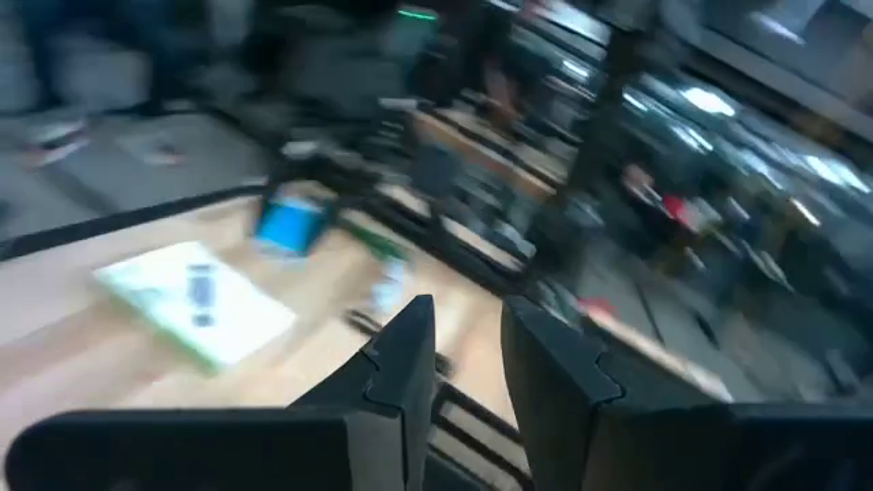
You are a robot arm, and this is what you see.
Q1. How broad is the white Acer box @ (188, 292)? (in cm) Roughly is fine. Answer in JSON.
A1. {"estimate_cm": 12}

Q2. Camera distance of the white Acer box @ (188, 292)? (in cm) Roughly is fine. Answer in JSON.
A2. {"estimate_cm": 34}

